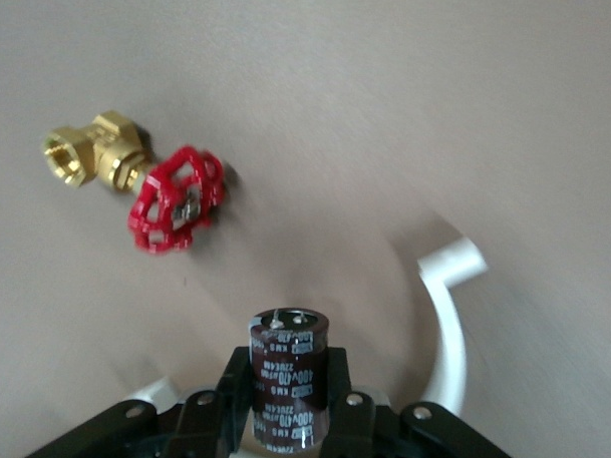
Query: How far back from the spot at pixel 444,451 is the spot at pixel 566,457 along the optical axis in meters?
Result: 0.091 metres
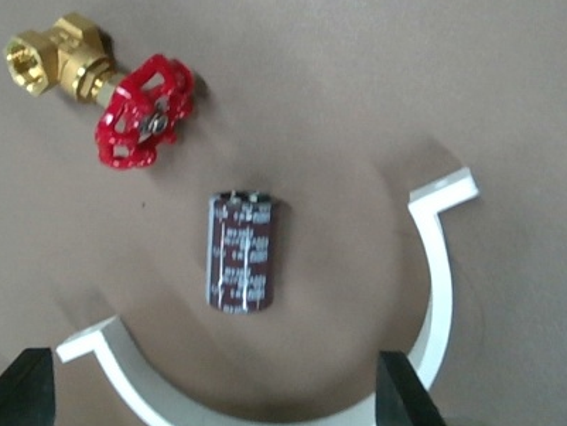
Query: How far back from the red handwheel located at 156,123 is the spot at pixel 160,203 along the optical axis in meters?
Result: 0.039 metres
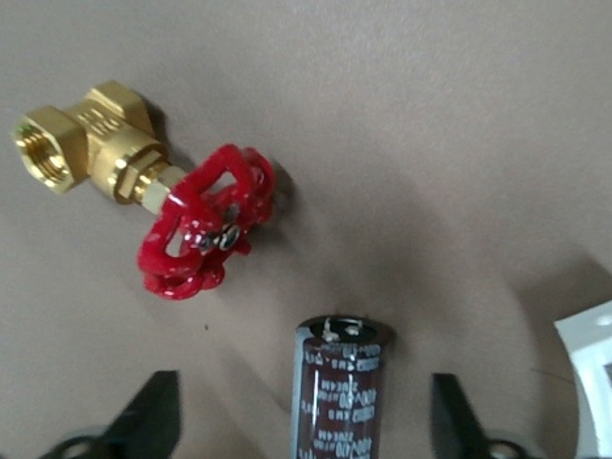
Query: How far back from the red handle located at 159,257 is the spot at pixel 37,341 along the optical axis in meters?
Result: 0.073 metres
